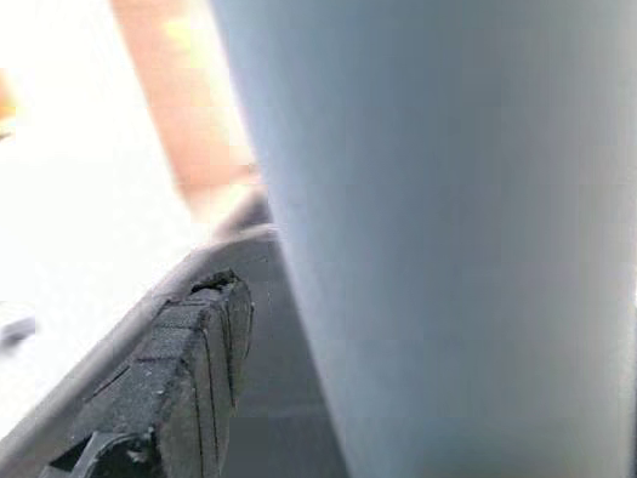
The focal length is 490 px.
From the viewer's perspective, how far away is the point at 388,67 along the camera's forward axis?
0.03 m

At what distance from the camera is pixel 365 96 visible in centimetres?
3.5

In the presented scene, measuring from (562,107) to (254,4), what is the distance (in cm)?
2.5

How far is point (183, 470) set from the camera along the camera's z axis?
6.5 centimetres

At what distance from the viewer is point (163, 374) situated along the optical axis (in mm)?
66

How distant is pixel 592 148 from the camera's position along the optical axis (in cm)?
3.6

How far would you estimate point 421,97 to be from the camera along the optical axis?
3.4 centimetres

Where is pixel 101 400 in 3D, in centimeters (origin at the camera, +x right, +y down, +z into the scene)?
(-2.8, 2.1, 6.5)

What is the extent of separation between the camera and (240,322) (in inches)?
3.63

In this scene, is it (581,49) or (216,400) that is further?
(216,400)

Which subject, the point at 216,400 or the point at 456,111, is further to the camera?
the point at 216,400

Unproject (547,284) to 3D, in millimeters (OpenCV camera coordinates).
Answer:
(19, 4, 39)

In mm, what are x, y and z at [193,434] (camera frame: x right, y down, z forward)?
(-17, 27, 67)

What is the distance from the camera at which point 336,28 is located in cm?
3.4

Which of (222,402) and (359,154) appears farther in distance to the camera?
(222,402)

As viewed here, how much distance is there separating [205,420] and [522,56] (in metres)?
0.06

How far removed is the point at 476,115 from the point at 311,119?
1.3 centimetres

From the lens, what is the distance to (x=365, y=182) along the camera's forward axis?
38mm

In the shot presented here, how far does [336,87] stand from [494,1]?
0.039 feet

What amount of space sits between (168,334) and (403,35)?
57 millimetres
